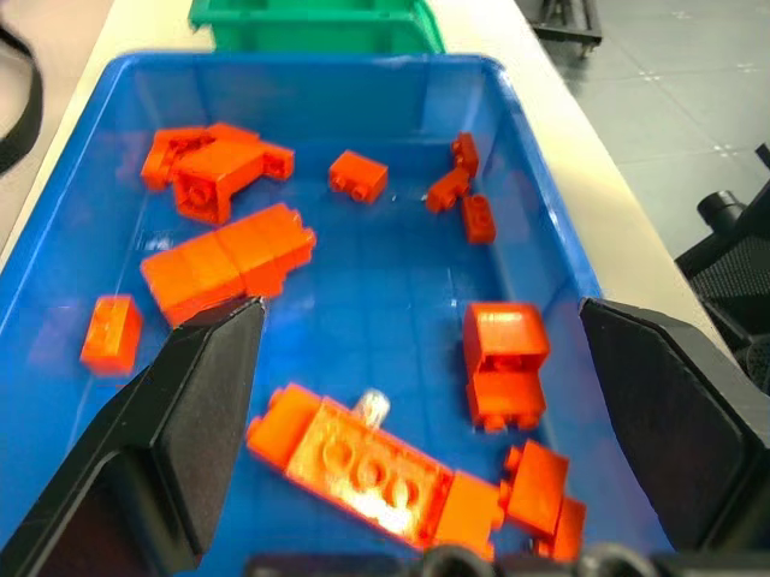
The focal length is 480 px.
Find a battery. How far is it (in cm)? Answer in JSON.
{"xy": [373, 408], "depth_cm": 19.2}
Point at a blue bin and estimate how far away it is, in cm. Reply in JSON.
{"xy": [548, 228], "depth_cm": 20.7}
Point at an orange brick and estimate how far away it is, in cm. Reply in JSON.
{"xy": [361, 462], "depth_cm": 16.8}
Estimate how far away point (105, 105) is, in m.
0.238
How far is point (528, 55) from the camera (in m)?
0.419
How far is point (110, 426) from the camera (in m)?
0.060
